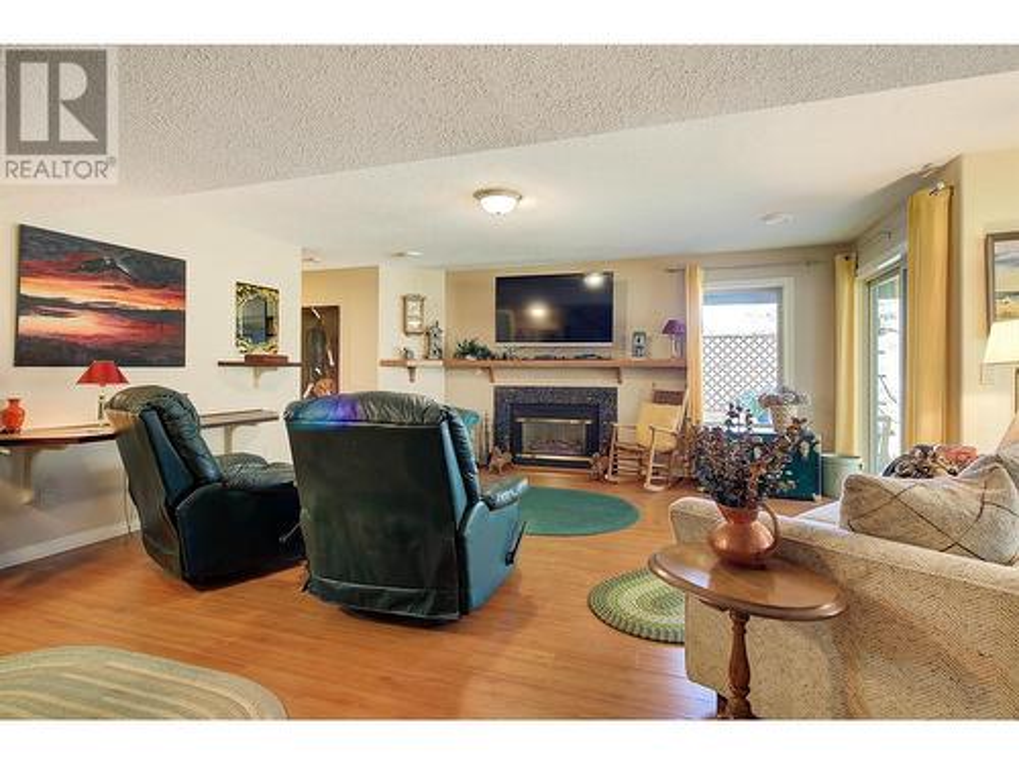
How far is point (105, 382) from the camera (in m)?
3.014
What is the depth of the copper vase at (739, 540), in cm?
141.0
